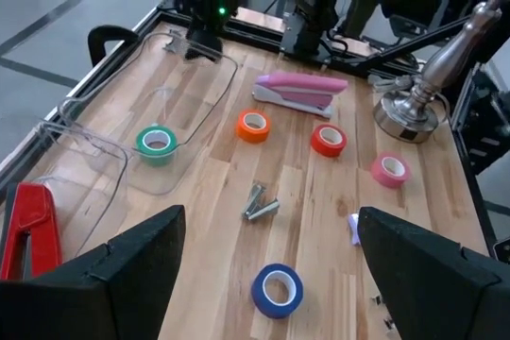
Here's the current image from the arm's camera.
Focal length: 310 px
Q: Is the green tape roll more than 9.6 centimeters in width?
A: no
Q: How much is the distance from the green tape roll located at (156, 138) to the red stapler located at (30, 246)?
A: About 22.7 centimeters.
